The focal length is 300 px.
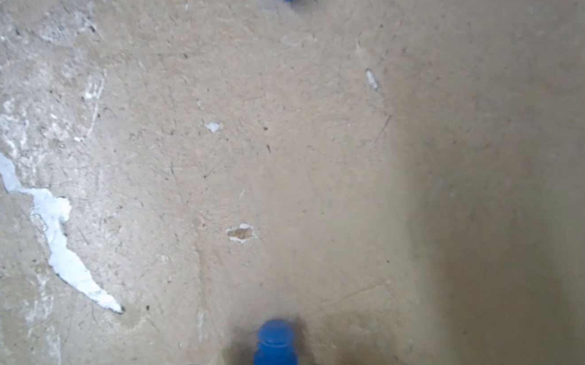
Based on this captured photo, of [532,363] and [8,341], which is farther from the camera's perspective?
[532,363]

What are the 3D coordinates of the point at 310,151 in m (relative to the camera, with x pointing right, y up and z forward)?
(0.006, 0.010, 0.114)

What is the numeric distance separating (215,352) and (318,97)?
0.097 m

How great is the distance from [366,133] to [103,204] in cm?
10.0

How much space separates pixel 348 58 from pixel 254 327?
0.323ft

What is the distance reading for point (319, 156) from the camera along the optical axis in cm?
11.4

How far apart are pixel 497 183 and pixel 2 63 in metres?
0.186

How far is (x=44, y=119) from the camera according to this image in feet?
0.330

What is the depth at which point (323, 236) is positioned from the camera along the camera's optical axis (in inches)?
4.45

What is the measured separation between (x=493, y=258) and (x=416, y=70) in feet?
0.234

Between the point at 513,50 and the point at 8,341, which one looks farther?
the point at 513,50

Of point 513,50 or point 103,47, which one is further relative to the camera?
point 513,50

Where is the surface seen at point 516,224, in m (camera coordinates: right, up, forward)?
(0.082, -0.016, 0.123)

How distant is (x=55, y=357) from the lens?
9.7 cm

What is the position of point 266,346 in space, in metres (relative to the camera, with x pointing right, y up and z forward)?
(-0.009, -0.054, 0.100)

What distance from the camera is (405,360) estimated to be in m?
0.115

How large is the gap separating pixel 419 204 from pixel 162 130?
0.098m

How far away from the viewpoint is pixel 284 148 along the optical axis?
112 mm

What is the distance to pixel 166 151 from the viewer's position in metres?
0.106

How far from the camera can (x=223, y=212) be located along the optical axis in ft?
0.355

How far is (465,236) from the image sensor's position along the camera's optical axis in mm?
120
